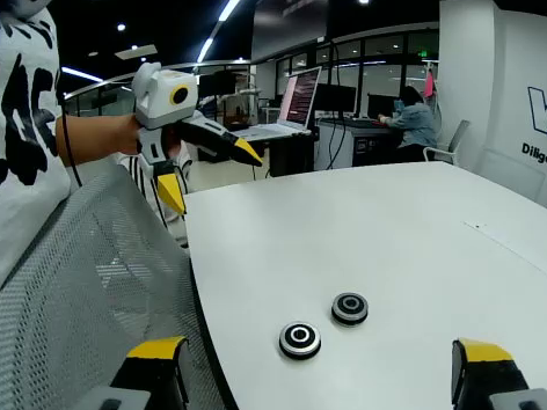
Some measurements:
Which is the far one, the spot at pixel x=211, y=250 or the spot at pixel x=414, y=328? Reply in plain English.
Of the spot at pixel x=211, y=250 and the spot at pixel x=414, y=328, the more distant from the viewpoint is the spot at pixel x=211, y=250.

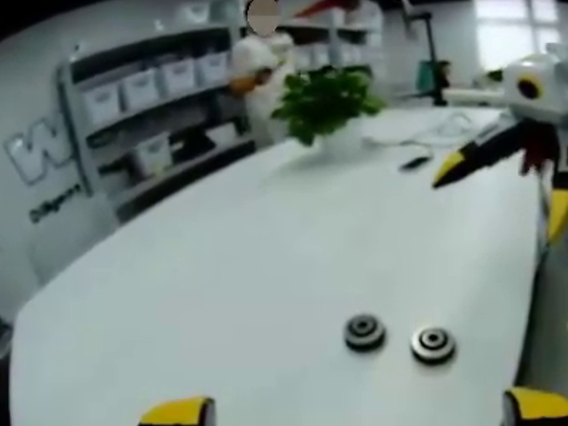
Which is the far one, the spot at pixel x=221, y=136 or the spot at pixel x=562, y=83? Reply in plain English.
Of the spot at pixel x=221, y=136 and the spot at pixel x=562, y=83, the more distant from the viewpoint is the spot at pixel x=221, y=136.

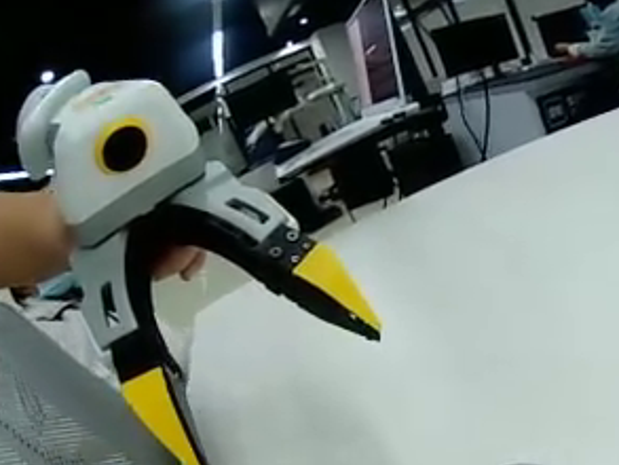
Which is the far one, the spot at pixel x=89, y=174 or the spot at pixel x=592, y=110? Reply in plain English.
Of the spot at pixel x=89, y=174 and the spot at pixel x=592, y=110, the more distant from the viewpoint is the spot at pixel x=592, y=110.

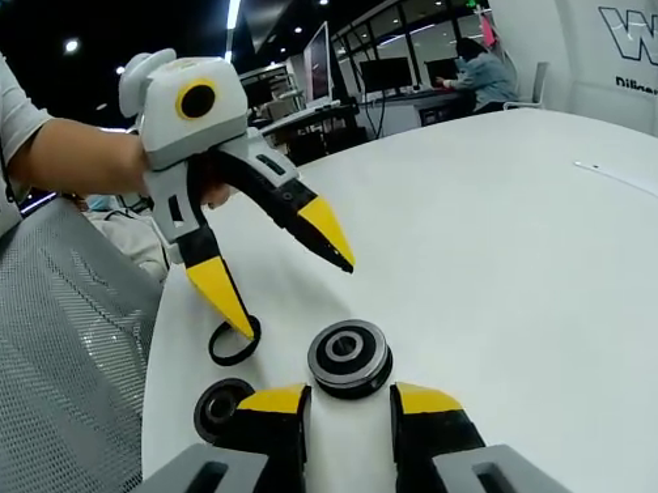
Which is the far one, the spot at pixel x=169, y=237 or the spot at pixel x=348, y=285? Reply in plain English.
Of the spot at pixel x=169, y=237 and the spot at pixel x=348, y=285, the more distant from the viewpoint is the spot at pixel x=348, y=285.

